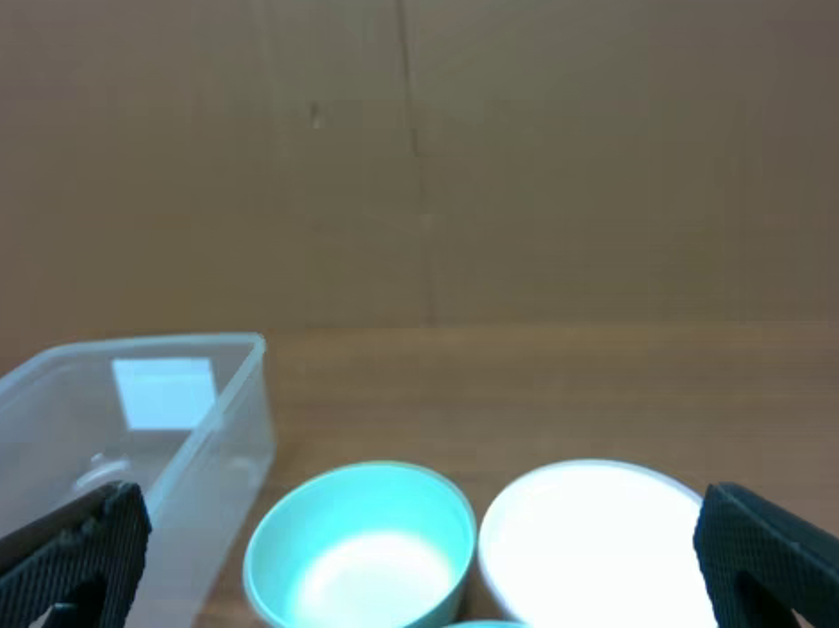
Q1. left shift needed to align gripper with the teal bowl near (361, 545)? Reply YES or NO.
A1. YES

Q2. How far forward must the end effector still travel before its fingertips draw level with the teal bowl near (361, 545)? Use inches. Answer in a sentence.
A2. Looking down the gripper's axis, the fingertips are behind the teal bowl near (361, 545) by 7.6 inches.

